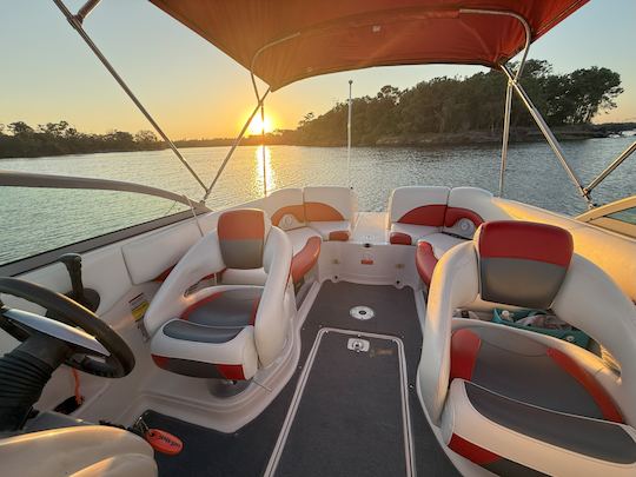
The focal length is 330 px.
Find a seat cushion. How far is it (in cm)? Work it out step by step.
Location: (528, 372)
Edges: (451, 340), (620, 412)
Apparent size = √((620 - 451)² + (412 - 340)²) = 184 px
Real size ≈ 48.4 cm
Depth = focal length · real size / apparent size = 330 · 48.4 / 184 = 86.8 cm
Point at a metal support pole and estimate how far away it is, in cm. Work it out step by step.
Location: (548, 134)
Edges: (504, 65), (591, 206)
Apparent size = √((591 - 504)² + (206 - 65)²) = 166 px
Real size ≈ 76.8 cm
Depth = focal length · real size / apparent size = 330 · 76.8 / 166 = 152.7 cm
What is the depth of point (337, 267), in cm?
195.2
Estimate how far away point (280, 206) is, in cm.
217.1
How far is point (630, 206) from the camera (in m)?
1.080
